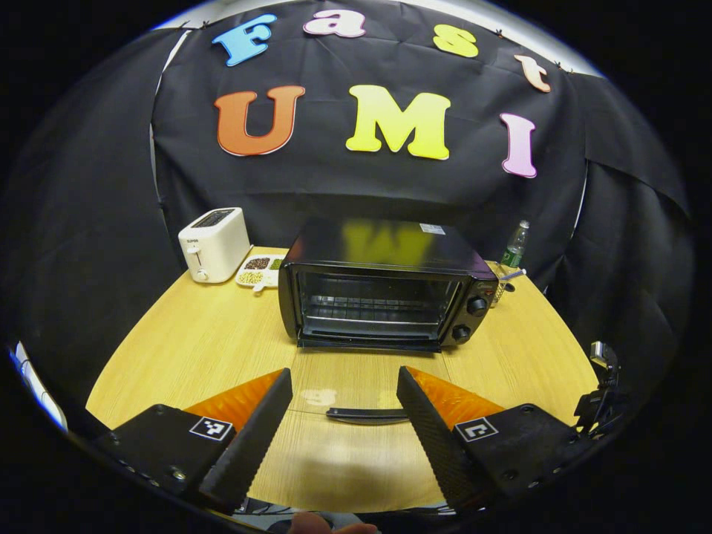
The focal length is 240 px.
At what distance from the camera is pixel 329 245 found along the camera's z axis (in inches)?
14.59

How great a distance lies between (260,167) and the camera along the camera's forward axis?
67.2cm

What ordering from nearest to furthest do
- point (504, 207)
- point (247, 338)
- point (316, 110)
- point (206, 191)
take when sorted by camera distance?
point (247, 338), point (316, 110), point (206, 191), point (504, 207)

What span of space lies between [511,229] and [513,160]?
31.3 centimetres

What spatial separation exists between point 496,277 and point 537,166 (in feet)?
2.52

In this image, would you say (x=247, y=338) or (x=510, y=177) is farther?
(x=510, y=177)

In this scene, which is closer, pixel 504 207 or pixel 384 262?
pixel 384 262

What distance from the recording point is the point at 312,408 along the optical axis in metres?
0.30

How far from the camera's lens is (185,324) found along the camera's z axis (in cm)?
39.8

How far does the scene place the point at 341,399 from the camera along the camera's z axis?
0.32 metres

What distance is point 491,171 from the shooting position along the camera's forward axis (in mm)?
696

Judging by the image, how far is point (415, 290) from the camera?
19.03 inches

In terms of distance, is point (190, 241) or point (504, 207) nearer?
point (190, 241)

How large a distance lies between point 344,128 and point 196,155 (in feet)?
1.68

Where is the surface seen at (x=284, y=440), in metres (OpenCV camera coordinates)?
(-0.101, 0.281, 0.239)

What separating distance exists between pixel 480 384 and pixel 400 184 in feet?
2.26

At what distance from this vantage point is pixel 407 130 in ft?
2.14

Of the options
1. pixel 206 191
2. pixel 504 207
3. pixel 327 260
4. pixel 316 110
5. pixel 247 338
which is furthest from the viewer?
pixel 504 207

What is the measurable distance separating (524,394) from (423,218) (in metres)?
0.69

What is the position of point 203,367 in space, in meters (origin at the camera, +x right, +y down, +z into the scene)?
(-0.273, 0.202, 0.323)

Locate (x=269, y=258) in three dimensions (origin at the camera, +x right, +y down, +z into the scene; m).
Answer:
(-0.247, -0.027, 0.648)

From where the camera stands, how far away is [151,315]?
38.9 cm

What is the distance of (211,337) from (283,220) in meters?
0.52
